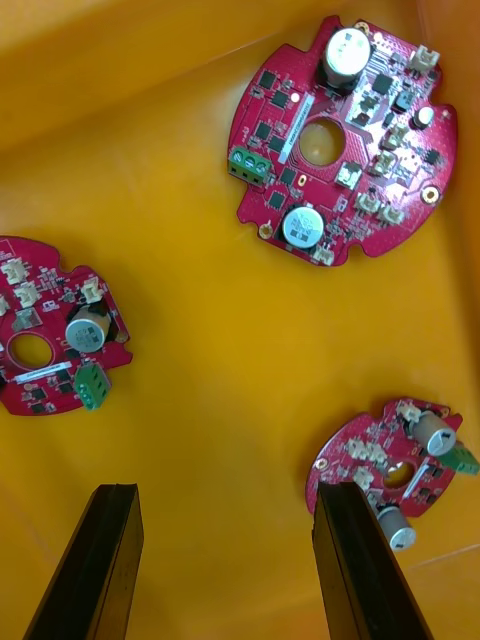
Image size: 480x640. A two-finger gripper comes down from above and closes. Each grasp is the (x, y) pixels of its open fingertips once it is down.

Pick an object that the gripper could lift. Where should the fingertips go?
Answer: [[232, 205], [265, 130]]

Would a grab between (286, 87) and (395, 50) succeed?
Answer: Yes

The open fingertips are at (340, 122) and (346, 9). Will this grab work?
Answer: Yes

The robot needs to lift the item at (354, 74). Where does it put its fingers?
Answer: [[295, 45], [384, 91]]

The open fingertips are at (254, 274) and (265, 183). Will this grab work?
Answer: No

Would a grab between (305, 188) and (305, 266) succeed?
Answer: Yes

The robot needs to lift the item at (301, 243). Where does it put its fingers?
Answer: [[299, 273], [302, 181]]

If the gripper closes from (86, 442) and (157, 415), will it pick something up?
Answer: No

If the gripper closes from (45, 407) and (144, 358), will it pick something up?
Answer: Yes

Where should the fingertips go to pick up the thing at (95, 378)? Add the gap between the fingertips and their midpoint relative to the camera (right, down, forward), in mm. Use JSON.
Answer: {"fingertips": [[66, 395], [123, 374]], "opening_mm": 31, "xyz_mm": [-64, 35, 185]}

